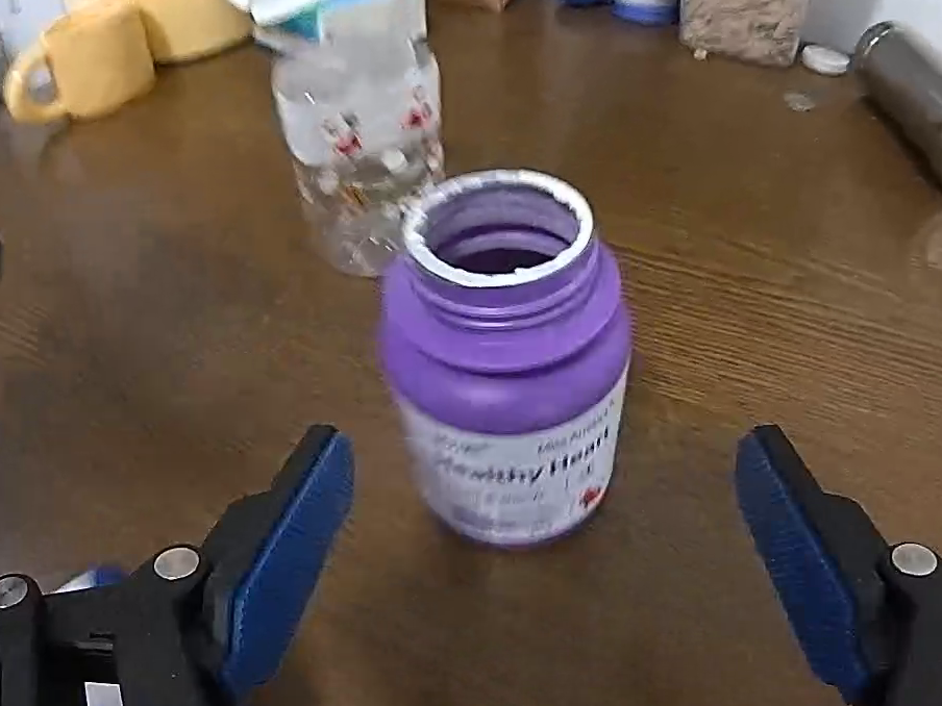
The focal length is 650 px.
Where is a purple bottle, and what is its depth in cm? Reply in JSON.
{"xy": [505, 378], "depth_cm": 13.5}
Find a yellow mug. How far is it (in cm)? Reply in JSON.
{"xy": [81, 73], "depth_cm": 40.2}
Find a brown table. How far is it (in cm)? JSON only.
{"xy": [816, 388], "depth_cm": 22.7}
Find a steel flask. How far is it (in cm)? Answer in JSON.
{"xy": [941, 112], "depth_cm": 32.3}
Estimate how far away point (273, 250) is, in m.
0.291
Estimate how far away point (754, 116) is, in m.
0.401
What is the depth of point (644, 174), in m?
0.342
